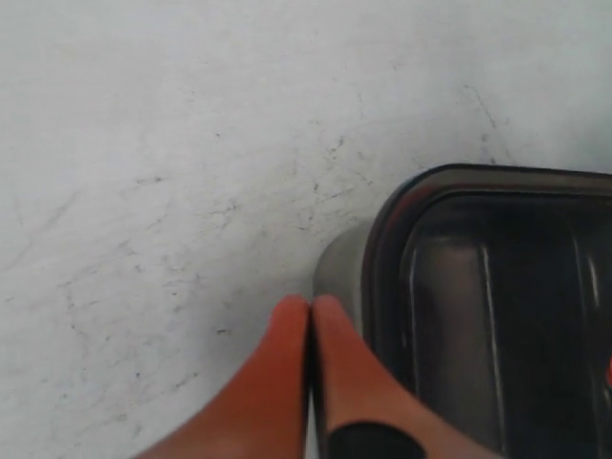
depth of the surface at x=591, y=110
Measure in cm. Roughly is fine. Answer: 32 cm
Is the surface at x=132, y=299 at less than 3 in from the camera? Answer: no
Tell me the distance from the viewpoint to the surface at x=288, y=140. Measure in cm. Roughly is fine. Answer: 22 cm
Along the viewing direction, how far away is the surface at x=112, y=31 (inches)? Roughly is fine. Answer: 7 in
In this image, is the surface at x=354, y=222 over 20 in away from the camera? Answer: no
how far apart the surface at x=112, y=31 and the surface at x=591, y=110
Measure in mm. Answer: 301 mm
